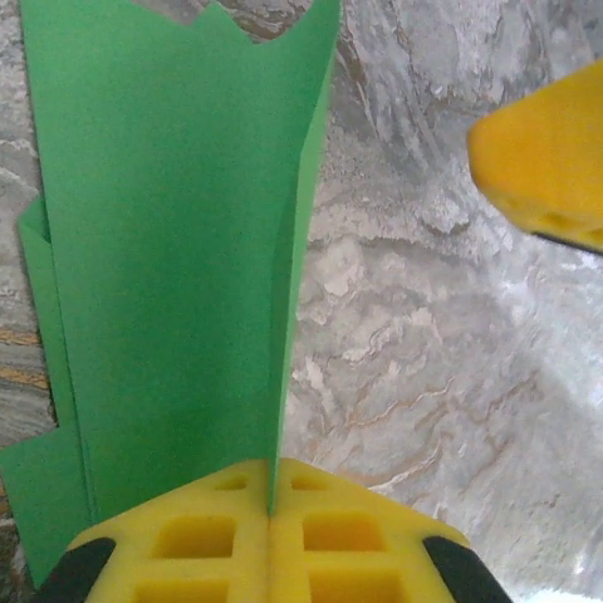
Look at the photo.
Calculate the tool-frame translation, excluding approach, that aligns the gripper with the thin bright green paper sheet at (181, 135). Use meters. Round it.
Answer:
left by 0.02m and up by 0.06m
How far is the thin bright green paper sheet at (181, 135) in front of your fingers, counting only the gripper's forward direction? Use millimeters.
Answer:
59mm
